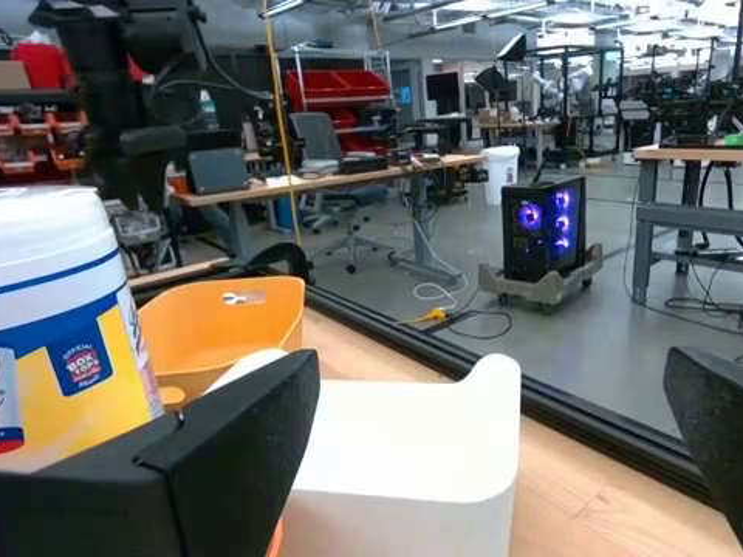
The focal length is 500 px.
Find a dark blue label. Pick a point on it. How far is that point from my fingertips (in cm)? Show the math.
Where the fingertips would meet: at (489, 366), depth ≈ 10.9 cm
Dark blue label: at (76, 353), depth ≈ 16.6 cm
Forward = object depth - fingertip depth = 16.6 - 10.9 = 5.7 cm
Right of the fingertips ≈ -13.2 cm
Down from the fingertips ≈ 0.6 cm
Total distance = sqrt(forward^2 + right^2 + down^2) = sqrt(5.7^2 + (-13.2)^2 + 0.6^2) = 14.4 cm
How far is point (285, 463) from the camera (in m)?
0.089
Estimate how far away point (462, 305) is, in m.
2.886
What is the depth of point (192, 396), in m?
0.363
